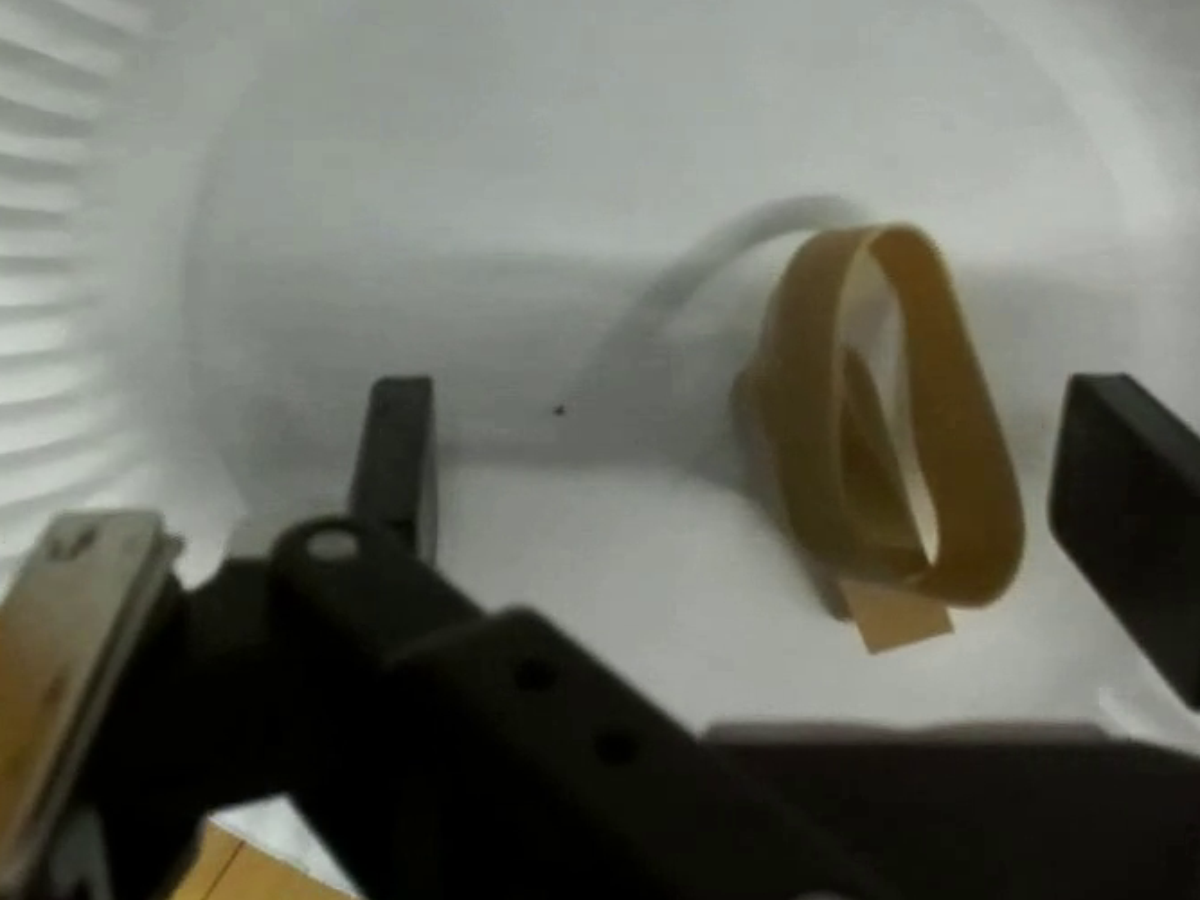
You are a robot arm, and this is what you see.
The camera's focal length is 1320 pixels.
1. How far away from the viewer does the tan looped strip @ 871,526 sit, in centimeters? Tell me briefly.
From where the picture was taken, the tan looped strip @ 871,526 is about 17.7 centimeters away.
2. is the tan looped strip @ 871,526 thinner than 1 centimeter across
No.
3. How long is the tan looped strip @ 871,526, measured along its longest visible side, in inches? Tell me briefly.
The actual length of the tan looped strip @ 871,526 is close to 2.0 inches.
